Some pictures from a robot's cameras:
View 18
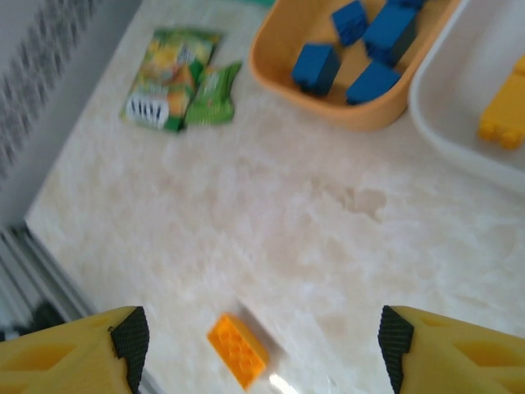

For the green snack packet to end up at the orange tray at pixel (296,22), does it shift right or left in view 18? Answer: right
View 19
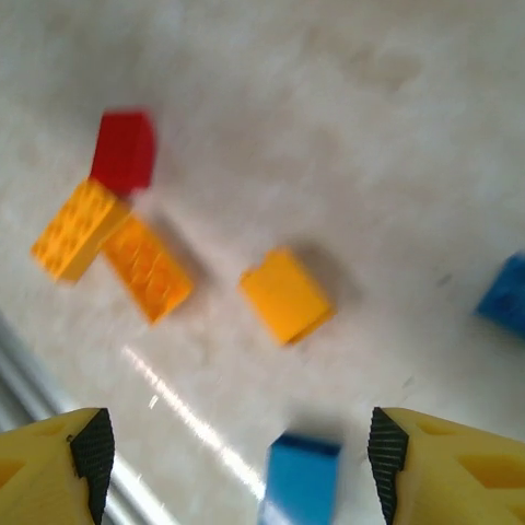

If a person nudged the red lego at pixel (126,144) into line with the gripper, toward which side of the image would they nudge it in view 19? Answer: right
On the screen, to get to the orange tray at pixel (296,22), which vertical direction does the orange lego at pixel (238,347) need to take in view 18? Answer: up
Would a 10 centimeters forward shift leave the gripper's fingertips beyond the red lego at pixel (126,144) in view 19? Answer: no
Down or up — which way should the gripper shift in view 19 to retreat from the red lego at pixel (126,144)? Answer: down
